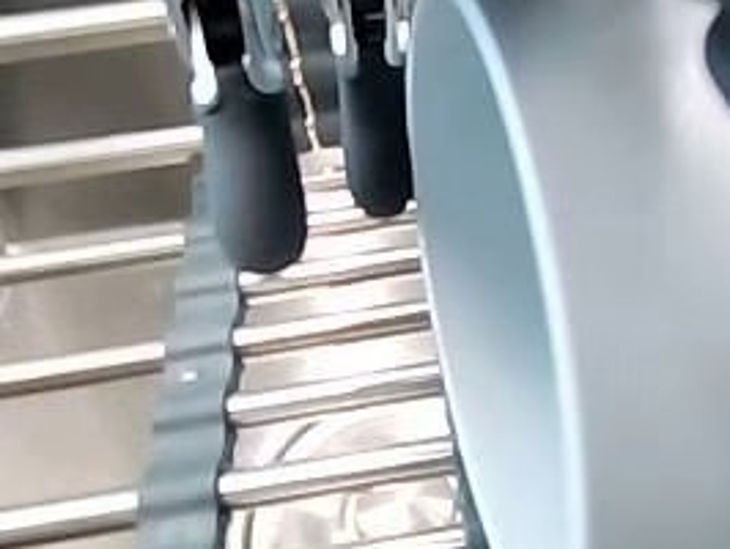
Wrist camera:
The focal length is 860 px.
How far into the scene is the surface at (632, 479), counting from the camera? 7.3 centimeters
Find the depth of the surface at (525, 119). 7.6 centimeters
How far into the scene is the surface at (638, 262), counting from the camera? 7.2 centimeters
i need the depth for the surface at (640, 273) 7.2 centimeters
Please report the distance between the lens and the surface at (640, 59). 7.8 centimeters
What distance separates the surface at (673, 124) from the camera? 7.5 centimeters
What's the distance between the surface at (673, 124) and the surface at (638, 262)? 1.4 centimeters
What's the distance to the surface at (566, 363) from the camera position? 7.1 centimeters
